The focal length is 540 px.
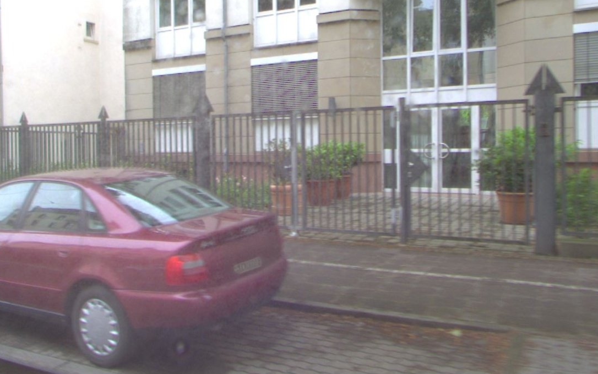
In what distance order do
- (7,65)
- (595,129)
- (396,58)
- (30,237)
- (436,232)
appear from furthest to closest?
1. (7,65)
2. (396,58)
3. (595,129)
4. (436,232)
5. (30,237)

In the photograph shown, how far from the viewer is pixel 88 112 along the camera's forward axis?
84.2ft

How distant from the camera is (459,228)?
914 cm

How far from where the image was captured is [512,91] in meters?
12.9

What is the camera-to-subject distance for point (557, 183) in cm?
715

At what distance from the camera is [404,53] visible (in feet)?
49.7

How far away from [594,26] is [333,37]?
6.02m

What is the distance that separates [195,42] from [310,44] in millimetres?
4096

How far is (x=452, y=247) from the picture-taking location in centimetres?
788

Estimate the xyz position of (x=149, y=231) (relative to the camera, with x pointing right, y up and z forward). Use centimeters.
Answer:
(-112, -32, 398)

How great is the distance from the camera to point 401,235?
826cm

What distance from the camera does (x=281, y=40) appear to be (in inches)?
608

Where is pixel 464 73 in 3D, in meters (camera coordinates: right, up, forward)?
(4.88, 3.24, 16.24)

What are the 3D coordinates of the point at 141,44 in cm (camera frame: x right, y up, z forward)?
(-523, 454, 1739)

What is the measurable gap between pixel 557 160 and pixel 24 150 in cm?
1045

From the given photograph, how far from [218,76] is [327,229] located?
8379 millimetres

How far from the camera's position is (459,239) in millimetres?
7717

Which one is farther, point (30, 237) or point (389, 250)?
point (389, 250)

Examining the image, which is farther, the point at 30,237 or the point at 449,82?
the point at 449,82

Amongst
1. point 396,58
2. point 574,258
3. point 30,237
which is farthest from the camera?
point 396,58

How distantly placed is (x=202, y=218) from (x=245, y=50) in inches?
479

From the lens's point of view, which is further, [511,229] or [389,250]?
[511,229]

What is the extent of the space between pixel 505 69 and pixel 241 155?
24.2 feet
